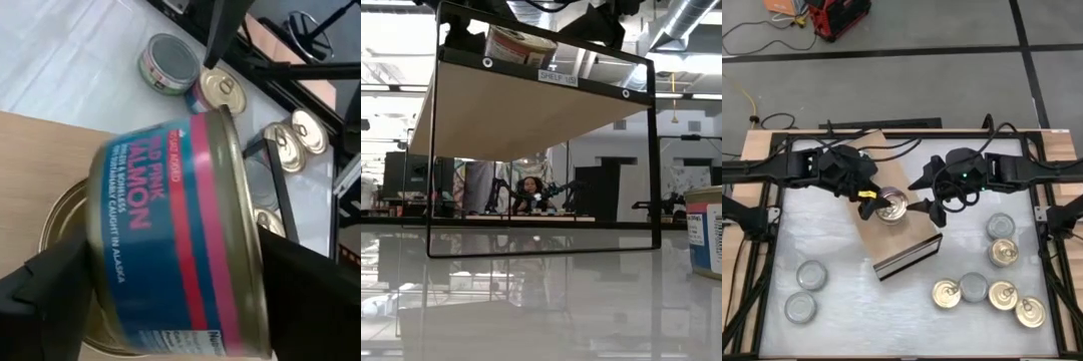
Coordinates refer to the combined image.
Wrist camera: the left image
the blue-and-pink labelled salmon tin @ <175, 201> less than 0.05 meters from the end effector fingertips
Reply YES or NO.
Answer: YES
